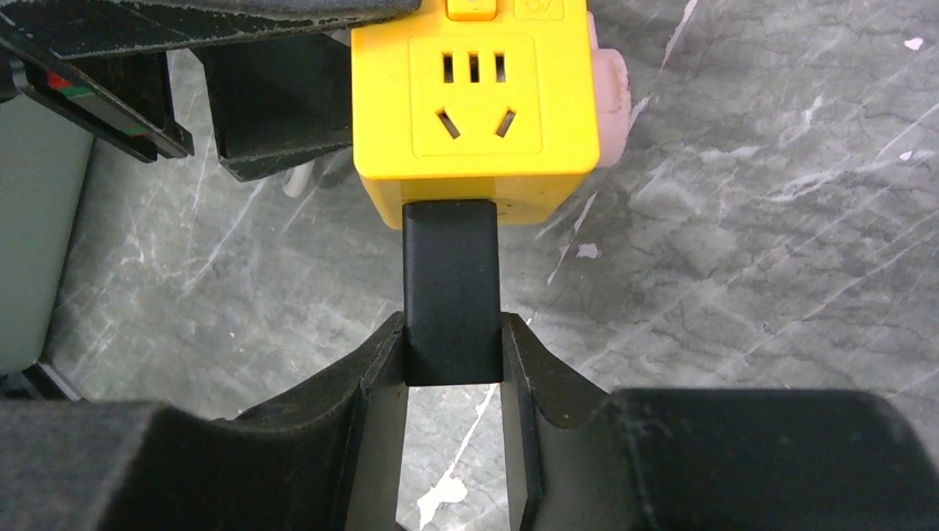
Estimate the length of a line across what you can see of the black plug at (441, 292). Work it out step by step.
Real size ≈ 2.7 cm
Opposite edges: (403, 293), (498, 292)
Apparent size = sqrt((498 - 403)^2 + (293 - 292)^2) = 95 px
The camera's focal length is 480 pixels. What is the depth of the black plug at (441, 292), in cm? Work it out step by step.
Distance = focal length * real size / apparent size = 480 * 2.7 / 95 = 13.6 cm
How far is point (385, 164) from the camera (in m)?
0.114
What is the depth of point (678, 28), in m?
0.179
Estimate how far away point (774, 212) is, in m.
0.167
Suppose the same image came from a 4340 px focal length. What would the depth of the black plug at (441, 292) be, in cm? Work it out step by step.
Distance = focal length * real size / apparent size = 4340 * 2.7 / 95 = 123.3 cm
